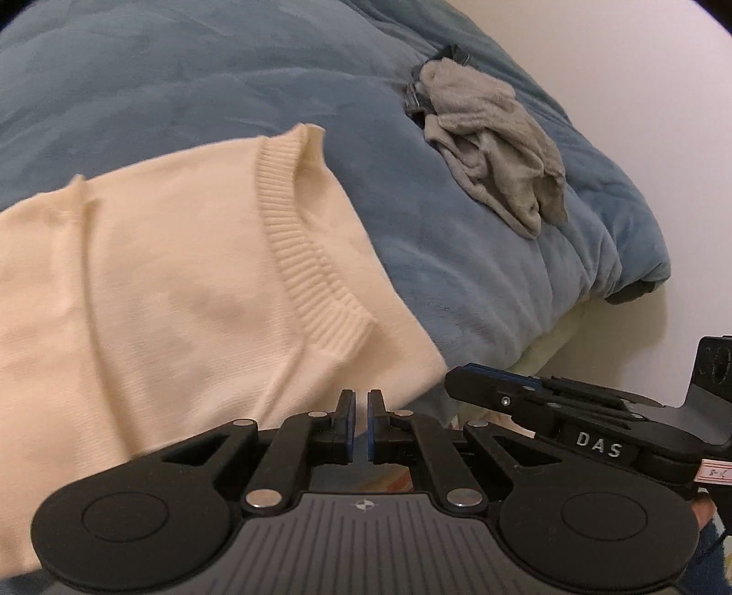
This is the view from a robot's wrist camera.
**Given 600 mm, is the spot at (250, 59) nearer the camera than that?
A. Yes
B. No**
A

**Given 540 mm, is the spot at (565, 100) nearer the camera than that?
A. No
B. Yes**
A

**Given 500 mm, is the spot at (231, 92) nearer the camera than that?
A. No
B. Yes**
B

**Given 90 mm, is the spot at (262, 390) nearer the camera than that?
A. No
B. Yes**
A

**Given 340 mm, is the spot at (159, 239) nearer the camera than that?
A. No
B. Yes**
B

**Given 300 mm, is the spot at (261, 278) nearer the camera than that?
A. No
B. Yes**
B

